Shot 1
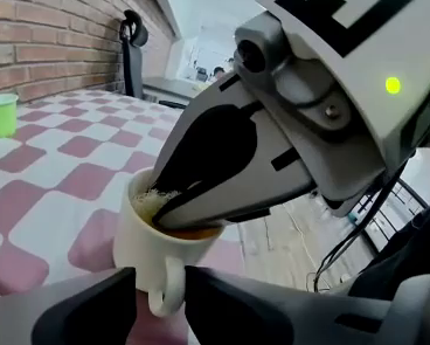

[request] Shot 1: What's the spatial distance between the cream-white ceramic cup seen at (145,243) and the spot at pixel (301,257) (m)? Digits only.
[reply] 1.826
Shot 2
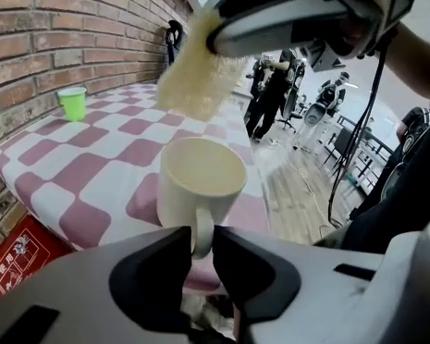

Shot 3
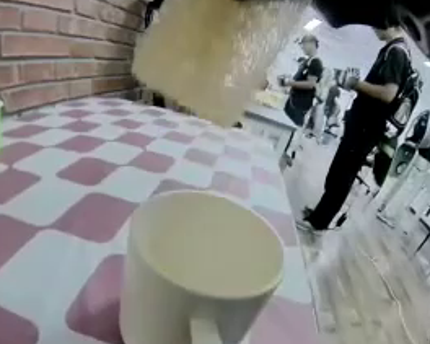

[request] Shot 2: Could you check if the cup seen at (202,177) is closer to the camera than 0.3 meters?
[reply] Yes.
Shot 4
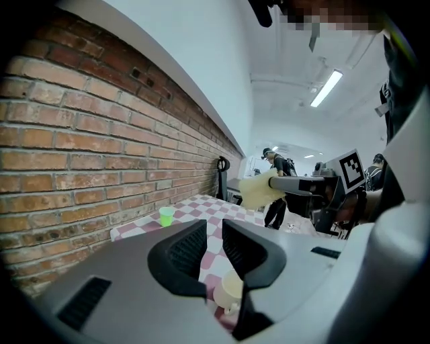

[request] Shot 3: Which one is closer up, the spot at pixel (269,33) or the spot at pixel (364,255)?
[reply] spot at pixel (269,33)
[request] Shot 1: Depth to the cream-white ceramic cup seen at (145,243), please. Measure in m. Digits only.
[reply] 0.101
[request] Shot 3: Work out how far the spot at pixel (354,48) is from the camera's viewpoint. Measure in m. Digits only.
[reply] 3.414
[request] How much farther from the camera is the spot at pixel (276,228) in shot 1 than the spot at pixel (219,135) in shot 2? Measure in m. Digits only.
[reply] 1.357
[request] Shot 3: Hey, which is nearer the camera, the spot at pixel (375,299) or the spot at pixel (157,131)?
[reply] spot at pixel (157,131)
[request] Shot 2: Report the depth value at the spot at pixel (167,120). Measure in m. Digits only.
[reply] 0.379
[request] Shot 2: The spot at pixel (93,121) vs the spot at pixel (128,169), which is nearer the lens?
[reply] spot at pixel (128,169)
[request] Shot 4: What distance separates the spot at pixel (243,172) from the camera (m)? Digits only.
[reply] 3.305
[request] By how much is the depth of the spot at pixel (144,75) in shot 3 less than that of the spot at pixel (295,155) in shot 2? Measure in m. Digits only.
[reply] 2.376
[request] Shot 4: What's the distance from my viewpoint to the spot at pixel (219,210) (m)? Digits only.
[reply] 0.748
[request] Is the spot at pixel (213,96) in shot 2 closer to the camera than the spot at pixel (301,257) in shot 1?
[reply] Yes.
